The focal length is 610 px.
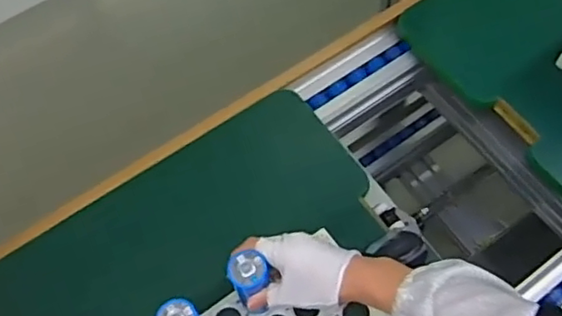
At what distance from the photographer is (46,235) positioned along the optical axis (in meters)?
0.816

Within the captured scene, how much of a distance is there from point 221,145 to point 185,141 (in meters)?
0.069

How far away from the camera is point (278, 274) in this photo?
0.652 meters

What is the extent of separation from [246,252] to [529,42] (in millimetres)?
563

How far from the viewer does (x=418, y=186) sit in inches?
54.21

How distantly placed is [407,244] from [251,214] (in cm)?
20.7

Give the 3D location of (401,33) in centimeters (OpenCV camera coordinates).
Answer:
(19.5, -19.9, 96.9)

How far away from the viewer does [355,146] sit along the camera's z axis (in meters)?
1.414

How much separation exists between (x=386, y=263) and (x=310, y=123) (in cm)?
30.4

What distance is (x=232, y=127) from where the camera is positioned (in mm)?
859

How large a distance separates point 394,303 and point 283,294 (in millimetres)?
119

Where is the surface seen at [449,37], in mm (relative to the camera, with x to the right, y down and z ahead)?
(264, -189, 941)

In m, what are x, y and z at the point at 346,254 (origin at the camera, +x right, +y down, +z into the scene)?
(0.071, 0.102, 0.645)

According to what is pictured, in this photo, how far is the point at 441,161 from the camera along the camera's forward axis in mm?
1430

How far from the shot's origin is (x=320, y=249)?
0.645m

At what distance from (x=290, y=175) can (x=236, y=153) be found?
0.261ft

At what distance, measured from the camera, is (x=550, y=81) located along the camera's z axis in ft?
2.891

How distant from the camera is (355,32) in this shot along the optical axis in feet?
3.251
